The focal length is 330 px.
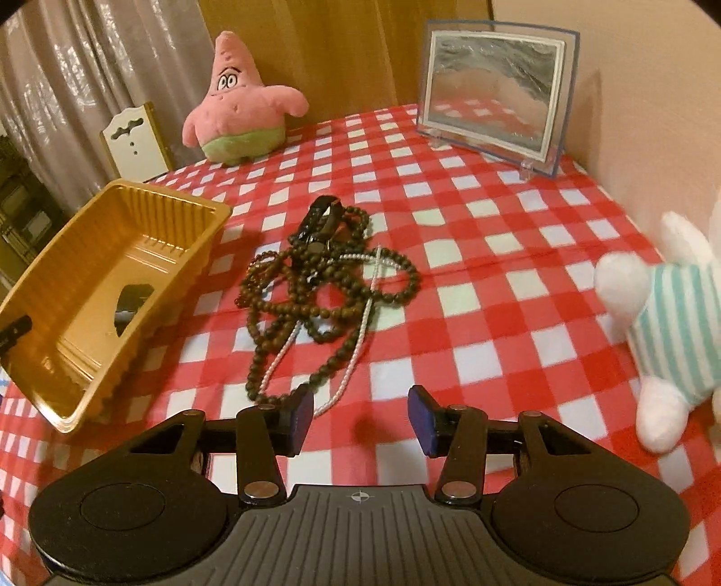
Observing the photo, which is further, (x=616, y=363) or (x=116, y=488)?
(x=616, y=363)

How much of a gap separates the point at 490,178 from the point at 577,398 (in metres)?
0.259

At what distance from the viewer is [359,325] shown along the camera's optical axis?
0.234 meters

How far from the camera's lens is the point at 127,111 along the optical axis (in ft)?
3.500

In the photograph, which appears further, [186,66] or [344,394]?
[186,66]

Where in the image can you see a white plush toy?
(666, 315)

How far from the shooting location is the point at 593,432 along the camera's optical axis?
15.1 cm

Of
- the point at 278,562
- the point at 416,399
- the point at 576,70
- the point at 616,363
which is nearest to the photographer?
the point at 278,562

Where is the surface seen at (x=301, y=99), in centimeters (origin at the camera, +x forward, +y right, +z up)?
(45.4, -9.4, 33.8)

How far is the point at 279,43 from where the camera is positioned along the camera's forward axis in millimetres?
443

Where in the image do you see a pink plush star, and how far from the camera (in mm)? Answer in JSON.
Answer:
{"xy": [238, 104], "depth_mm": 432}

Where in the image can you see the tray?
[67,252]

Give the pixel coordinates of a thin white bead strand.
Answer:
(363, 330)

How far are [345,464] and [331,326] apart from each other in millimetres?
102

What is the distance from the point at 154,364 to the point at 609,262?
0.351m

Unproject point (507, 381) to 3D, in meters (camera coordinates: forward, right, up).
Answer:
(0.188, 0.089, -0.042)

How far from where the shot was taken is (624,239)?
235 millimetres

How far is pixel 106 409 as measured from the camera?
23.9cm

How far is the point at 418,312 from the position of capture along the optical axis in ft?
0.776

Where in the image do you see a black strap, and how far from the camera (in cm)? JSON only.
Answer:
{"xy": [322, 216], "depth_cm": 29.3}

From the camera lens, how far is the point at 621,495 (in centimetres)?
4.4

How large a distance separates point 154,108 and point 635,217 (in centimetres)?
172.7
